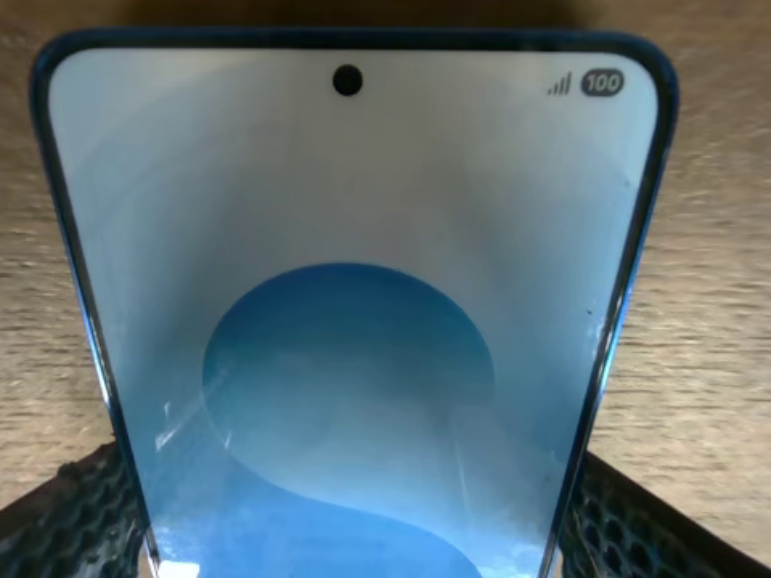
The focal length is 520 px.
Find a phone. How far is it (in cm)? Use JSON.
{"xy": [354, 199], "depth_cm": 6.3}
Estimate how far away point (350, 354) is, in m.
0.07
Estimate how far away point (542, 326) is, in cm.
7.0
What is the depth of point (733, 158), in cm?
7.6
